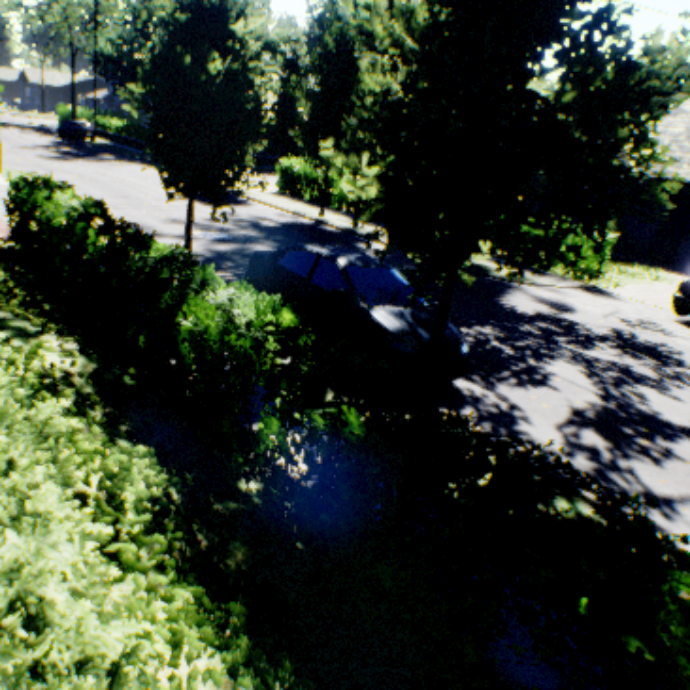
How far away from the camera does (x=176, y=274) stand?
25.3 ft

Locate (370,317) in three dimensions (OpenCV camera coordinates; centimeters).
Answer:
(34, -43, 960)

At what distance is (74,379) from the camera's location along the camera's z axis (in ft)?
22.2

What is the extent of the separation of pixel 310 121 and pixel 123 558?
22421 mm

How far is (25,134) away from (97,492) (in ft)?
179

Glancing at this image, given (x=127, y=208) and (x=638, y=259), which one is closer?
(x=127, y=208)

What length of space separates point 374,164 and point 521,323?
27.6 feet

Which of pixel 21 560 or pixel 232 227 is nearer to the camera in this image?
pixel 21 560

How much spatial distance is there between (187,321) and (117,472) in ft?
6.94

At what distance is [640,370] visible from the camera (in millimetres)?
12832

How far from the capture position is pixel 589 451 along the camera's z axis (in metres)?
8.90

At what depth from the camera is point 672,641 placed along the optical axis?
2992 mm

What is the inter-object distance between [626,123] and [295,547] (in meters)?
5.68

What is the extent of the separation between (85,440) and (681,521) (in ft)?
22.3

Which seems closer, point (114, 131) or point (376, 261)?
point (376, 261)

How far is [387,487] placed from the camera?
14.9ft

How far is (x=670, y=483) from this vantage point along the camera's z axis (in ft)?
27.5

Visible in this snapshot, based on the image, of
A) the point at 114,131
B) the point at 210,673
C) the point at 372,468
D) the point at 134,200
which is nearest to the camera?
the point at 210,673

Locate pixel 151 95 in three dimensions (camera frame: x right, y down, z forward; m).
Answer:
(-4.28, -5.47, 12.91)

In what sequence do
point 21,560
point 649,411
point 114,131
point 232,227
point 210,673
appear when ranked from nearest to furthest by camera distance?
1. point 21,560
2. point 210,673
3. point 649,411
4. point 232,227
5. point 114,131

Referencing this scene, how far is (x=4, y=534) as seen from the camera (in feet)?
8.78

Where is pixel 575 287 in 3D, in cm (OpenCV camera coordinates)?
(706, -180, 1976)

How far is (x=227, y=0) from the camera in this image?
12721 mm
